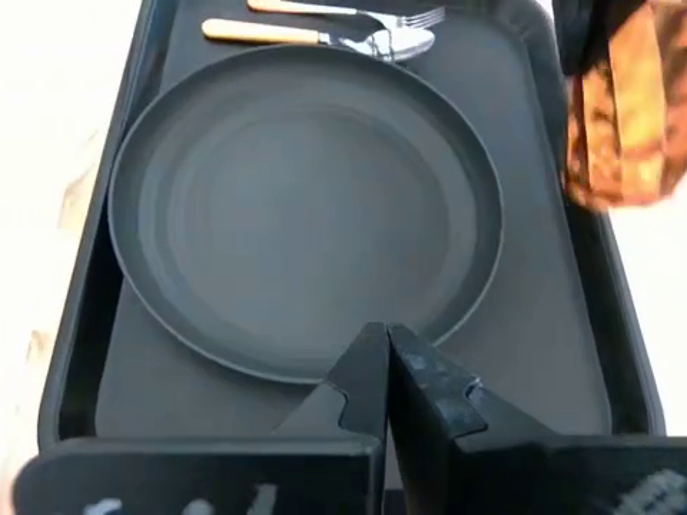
Query: Distance from camera to the spot at pixel (264,125) minus distance to the spot at pixel (344,311): what is it?
A) 2.8 centimetres
B) 5.2 centimetres
Result: B
Query: Can you tell how far the spot at pixel (231,226) is from the camera?
A) 151.0 centimetres
B) 69.3 centimetres
C) 31.8 centimetres
D) 329.0 centimetres
Result: C
Query: What's the as-the-crow-flies distance from the spot at pixel (344,311) to the spot at pixel (619,398)?
A) 4.7 centimetres
B) 18.9 centimetres
C) 9.4 centimetres
Result: B
Query: Which is more close to camera, the spot at pixel (619,398) or the spot at pixel (304,76)?
A) the spot at pixel (304,76)
B) the spot at pixel (619,398)
Result: B
